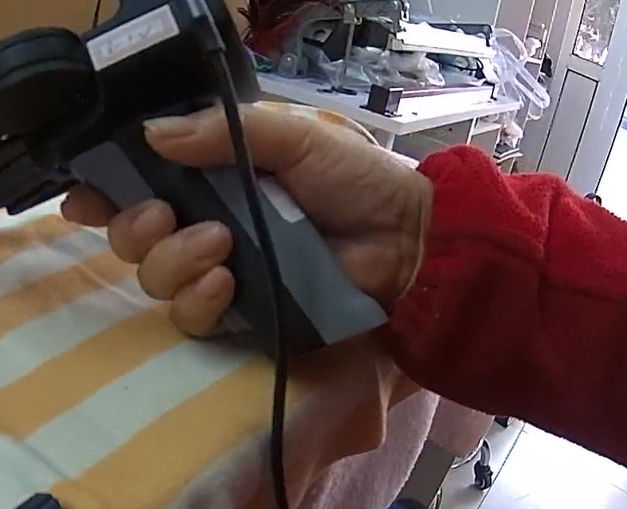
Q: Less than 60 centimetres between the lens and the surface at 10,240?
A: yes
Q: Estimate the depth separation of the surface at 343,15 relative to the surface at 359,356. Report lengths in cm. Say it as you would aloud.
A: forty-three centimetres
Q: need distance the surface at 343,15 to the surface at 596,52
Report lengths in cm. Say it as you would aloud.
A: one hundred seventy-two centimetres
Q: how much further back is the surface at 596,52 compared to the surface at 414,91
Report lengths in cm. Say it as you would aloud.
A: one hundred twenty-six centimetres
